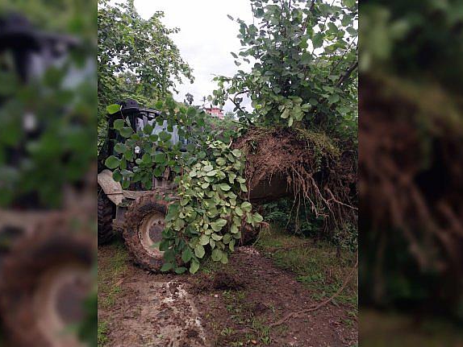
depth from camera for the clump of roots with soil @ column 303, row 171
3.85 m
